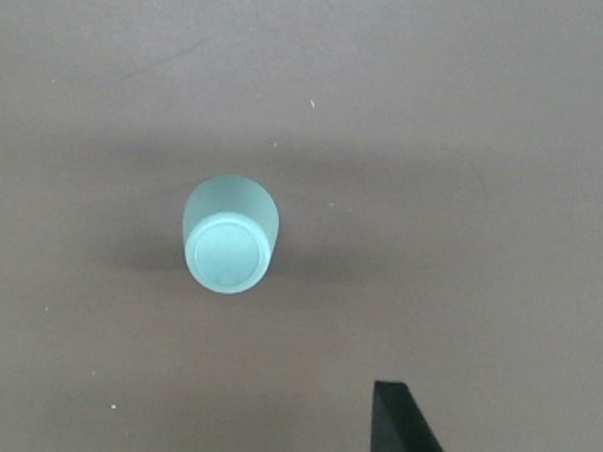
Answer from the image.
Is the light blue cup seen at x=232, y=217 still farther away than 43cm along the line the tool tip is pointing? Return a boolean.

False

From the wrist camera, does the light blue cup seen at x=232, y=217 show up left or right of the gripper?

right

